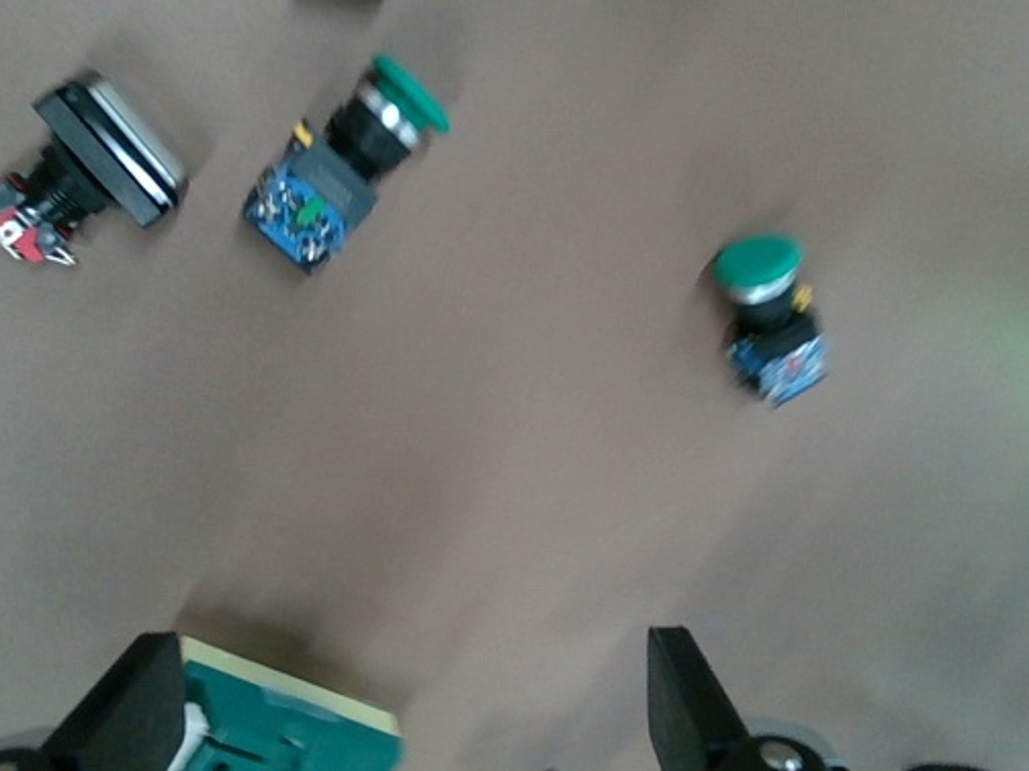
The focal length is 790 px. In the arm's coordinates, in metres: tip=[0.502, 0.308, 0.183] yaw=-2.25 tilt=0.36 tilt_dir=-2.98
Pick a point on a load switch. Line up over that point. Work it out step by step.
Load switch: at (283, 747)
Going straight down, the gripper lands at: (313, 349)
Gap right in the image: about -0.030 m
Gap up in the image: about -0.175 m
Image right, in the arm's axes = (cos(yaw), sin(yaw)) = (cos(-2.25), sin(-2.25)) = (-0.628, -0.778)
Image up, in the arm's axes = (-sin(yaw), cos(yaw)) = (0.778, -0.628)
Move = gap right * image right + gap up * image up = -0.030 * (-0.628, -0.778) + (-0.175) * (0.778, -0.628) = (-0.117, 0.133) m
Target = tip + move = (0.502, 0.308) + (-0.117, 0.133) = (0.385, 0.441) m
Distance to move = sqrt((-0.117)^2 + 0.133^2) = 0.177 m
Lined up already (within 0.02 m)? 0.177 >= 0.02, so no
